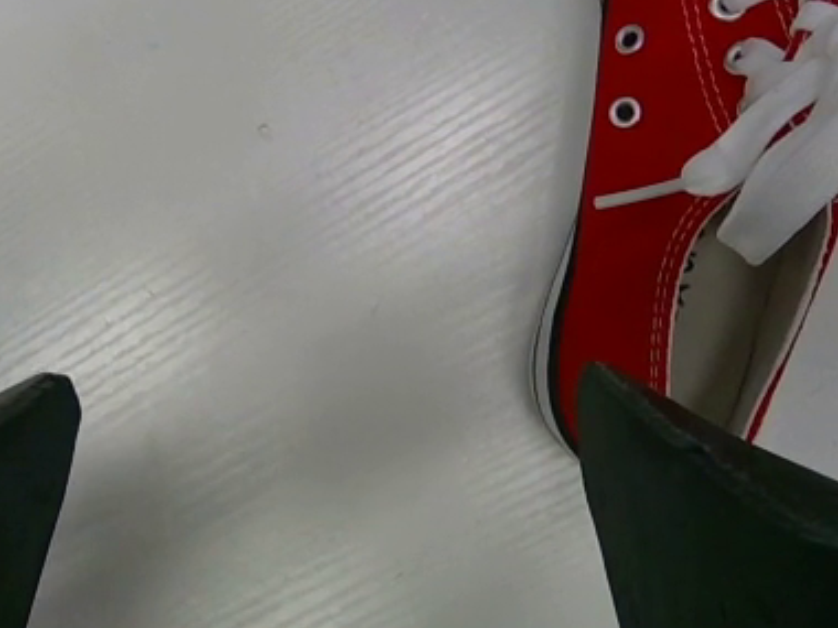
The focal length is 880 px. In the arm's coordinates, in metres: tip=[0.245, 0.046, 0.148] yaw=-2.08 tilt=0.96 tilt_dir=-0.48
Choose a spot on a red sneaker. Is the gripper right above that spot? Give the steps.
Red sneaker: pixel (768, 58)
Where the gripper would land: (358, 372)
Error right in the image ≈ 0.105 m
Error up in the image ≈ 0.077 m
Image right, in the arm's axes = (cos(yaw), sin(yaw)) = (cos(-2.08), sin(-2.08)) = (-0.487, -0.873)
Image up, in the arm's axes = (-sin(yaw), cos(yaw)) = (0.873, -0.487)
Move = error right · image right + error up · image up = 0.105 · (-0.487, -0.873) + 0.077 · (0.873, -0.487) = (0.016, -0.129) m
Goal = tip + move = (0.245, 0.046) + (0.016, -0.129) = (0.261, -0.083) m
Length of the move = √(0.016² + (-0.129)²) = 0.130 m
Lined up (within 0.02 m)? 0.130 ≥ 0.02, so no
